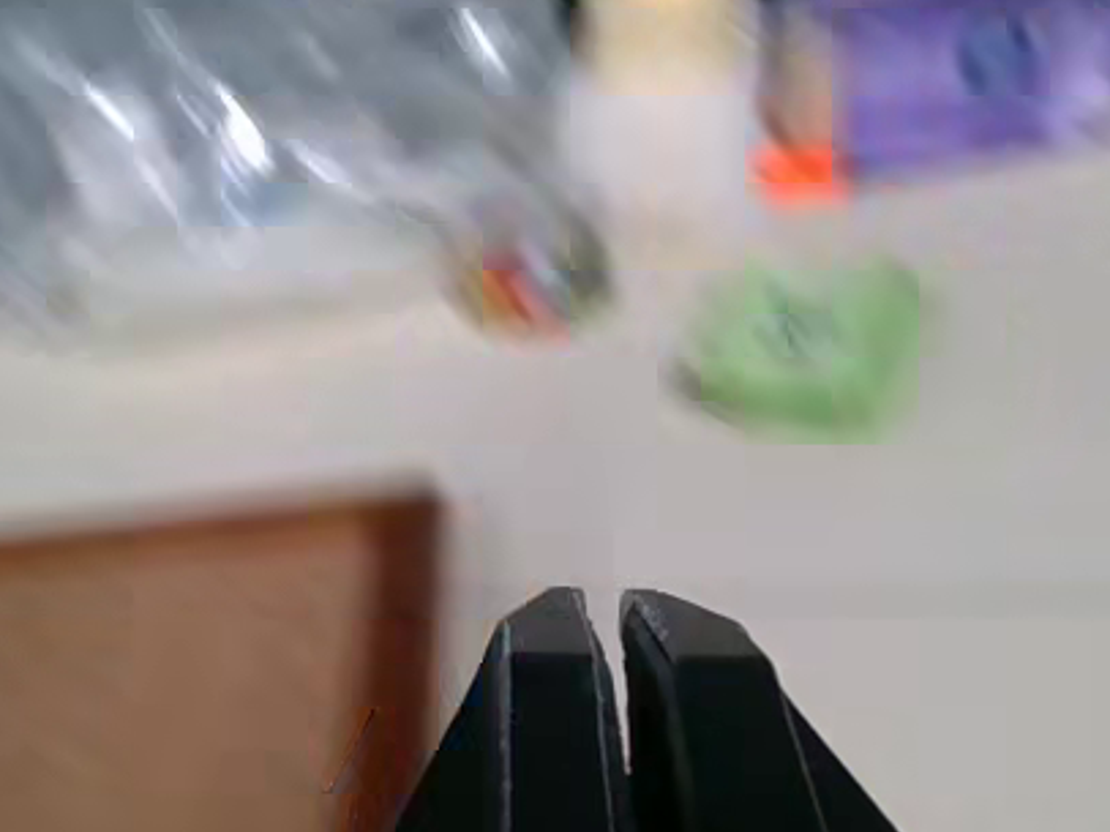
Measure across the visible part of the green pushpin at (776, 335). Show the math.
True size ~ 6.5 cm
Edges: (700, 322), (910, 358)
Size in pixels = sqrt((910 - 700)**2 + (358 - 322)**2) = 213 px
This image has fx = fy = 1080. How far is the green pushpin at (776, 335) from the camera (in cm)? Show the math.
Distance = focal length * true size / size in pixels = 1080 * 6.5 / 213 = 33.0 cm
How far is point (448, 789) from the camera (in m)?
0.070
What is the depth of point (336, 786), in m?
0.225
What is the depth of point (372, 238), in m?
0.421
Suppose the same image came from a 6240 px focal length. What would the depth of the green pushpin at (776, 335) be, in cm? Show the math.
Distance = focal length * true size / size in pixels = 6240 * 6.5 / 213 = 190.4 cm
